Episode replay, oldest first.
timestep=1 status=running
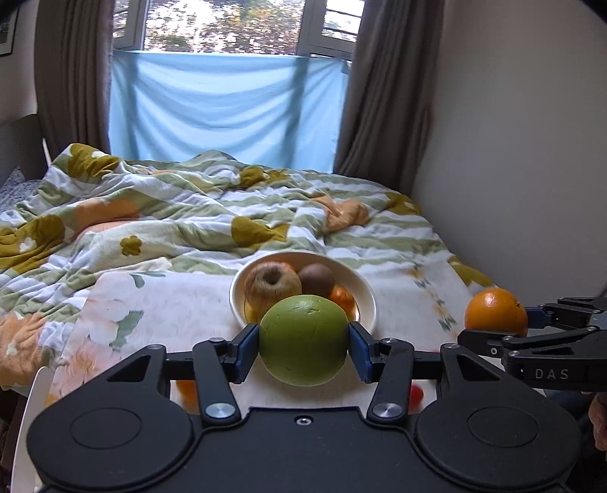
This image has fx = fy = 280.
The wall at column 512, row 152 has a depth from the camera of 738 mm.
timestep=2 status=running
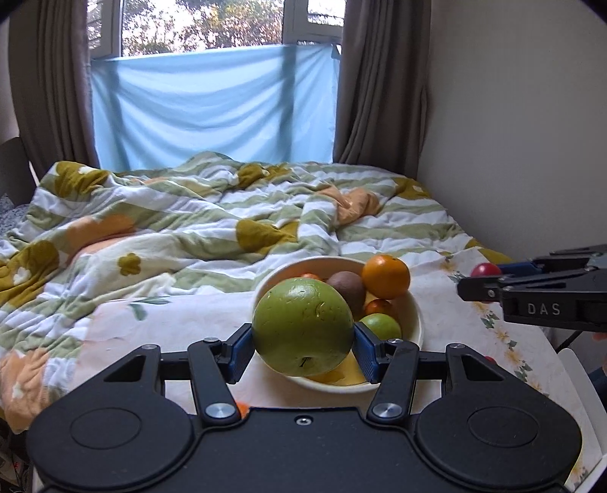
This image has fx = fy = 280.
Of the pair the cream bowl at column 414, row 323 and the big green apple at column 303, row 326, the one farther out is the cream bowl.
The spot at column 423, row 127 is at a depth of 1184 mm.
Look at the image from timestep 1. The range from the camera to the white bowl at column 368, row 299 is 386 mm.
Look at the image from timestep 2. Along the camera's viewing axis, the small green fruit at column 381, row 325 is 267 mm out.
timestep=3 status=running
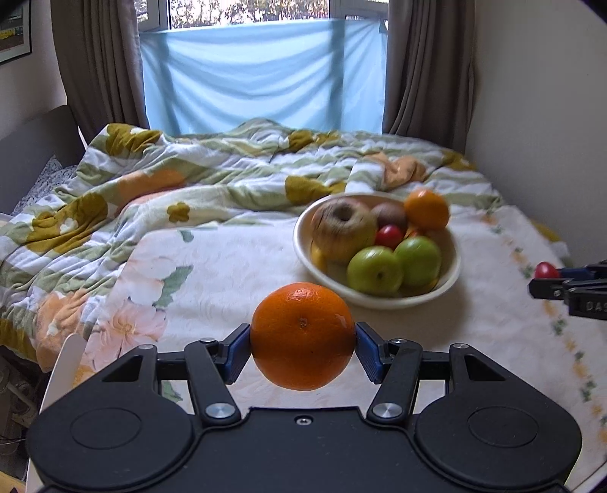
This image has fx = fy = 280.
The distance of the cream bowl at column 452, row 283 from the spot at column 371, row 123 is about 1421 mm.
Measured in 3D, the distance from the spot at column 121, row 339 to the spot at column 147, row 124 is 1379 mm.
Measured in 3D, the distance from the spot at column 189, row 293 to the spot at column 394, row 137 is 1211 mm.
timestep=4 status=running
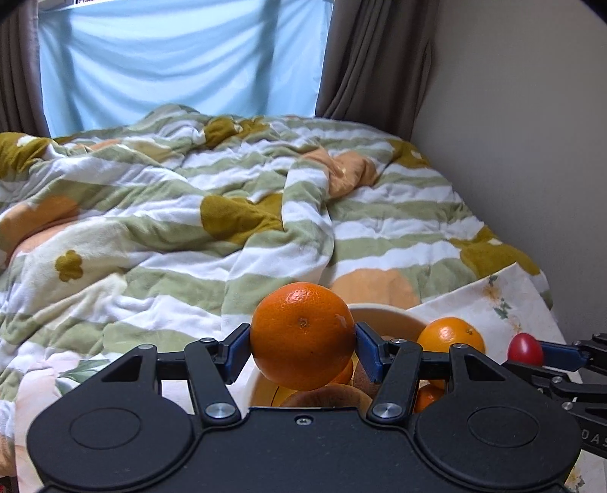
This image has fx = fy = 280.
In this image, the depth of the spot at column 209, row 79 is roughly 970 mm.
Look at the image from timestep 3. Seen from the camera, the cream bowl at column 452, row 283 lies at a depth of 256 mm.
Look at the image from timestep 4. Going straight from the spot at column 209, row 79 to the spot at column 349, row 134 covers 649 mm.
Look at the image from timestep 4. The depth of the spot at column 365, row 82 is 999 mm.
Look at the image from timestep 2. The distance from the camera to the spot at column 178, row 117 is 1181 mm.
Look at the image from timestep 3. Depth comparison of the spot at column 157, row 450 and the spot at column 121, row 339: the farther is the spot at column 121, row 339.
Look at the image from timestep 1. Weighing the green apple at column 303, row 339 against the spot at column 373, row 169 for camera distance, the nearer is the green apple at column 303, row 339.
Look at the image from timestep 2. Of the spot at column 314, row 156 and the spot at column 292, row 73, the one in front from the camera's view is the spot at column 292, row 73.
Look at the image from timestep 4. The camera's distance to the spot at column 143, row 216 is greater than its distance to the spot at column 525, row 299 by 199 mm.
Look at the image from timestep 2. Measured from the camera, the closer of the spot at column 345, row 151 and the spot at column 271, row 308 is the spot at column 271, row 308.
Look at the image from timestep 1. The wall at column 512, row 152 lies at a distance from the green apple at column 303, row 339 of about 1051 mm.
